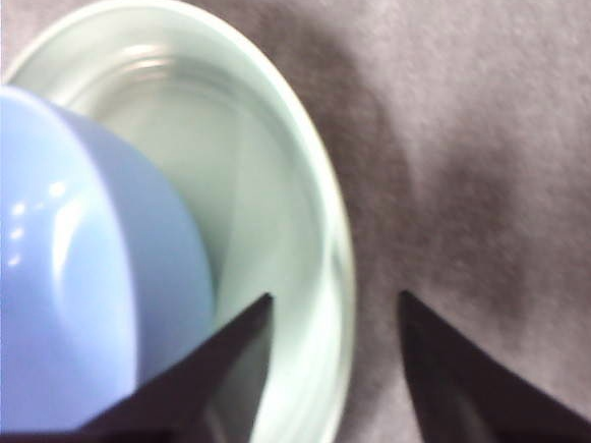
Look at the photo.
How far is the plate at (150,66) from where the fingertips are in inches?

4.7

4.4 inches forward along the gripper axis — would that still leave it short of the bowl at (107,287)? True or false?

false

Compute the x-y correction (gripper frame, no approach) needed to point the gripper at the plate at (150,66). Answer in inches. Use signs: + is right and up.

-2.8, 2.2

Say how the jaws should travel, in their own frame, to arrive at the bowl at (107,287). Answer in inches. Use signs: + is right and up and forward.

-3.6, -1.1, 2.2

